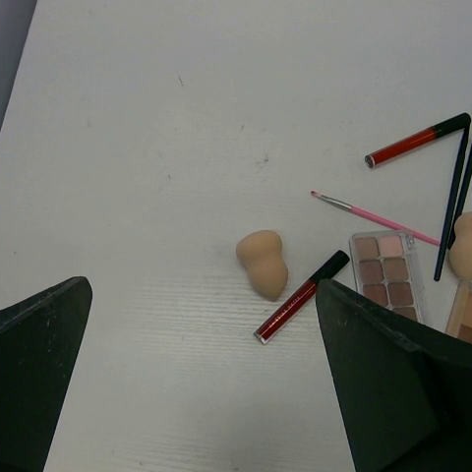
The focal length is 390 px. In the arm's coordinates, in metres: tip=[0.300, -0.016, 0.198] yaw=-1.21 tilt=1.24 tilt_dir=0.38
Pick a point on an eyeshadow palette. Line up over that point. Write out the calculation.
Eyeshadow palette: pixel (385, 269)
Spot straight below the gripper: (228, 338)
Error right in the picture ~ 0.135 m
Error up in the picture ~ 0.055 m
Picture right, in the arm's axes = (cos(yaw), sin(yaw)) = (cos(-1.21), sin(-1.21)) = (0.353, -0.936)
Picture up, in the arm's axes = (-sin(yaw), cos(yaw)) = (0.936, 0.353)
Move = error right * picture right + error up * picture up = 0.135 * (0.353, -0.936) + 0.055 * (0.936, 0.353) = (0.099, -0.107) m
Target = tip + move = (0.300, -0.016) + (0.099, -0.107) = (0.399, -0.123) m
Length of the move = sqrt(0.099**2 + (-0.107)**2) = 0.146 m
Lined up to begin with (within 0.02 m)? 0.146 >= 0.02, so no
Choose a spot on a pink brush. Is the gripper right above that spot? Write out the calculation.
Pink brush: pixel (342, 206)
Spot straight below the gripper: (228, 338)
Error right in the picture ~ 0.105 m
Error up in the picture ~ 0.116 m
Picture right, in the arm's axes = (cos(yaw), sin(yaw)) = (cos(-1.21), sin(-1.21)) = (0.353, -0.936)
Picture up, in the arm's axes = (-sin(yaw), cos(yaw)) = (0.936, 0.353)
Move = error right * picture right + error up * picture up = 0.105 * (0.353, -0.936) + 0.116 * (0.936, 0.353) = (0.146, -0.057) m
Target = tip + move = (0.300, -0.016) + (0.146, -0.057) = (0.446, -0.073) m
Length of the move = sqrt(0.146**2 + (-0.057)**2) = 0.157 m
Lined up (within 0.02 m)? 0.157 >= 0.02, so no
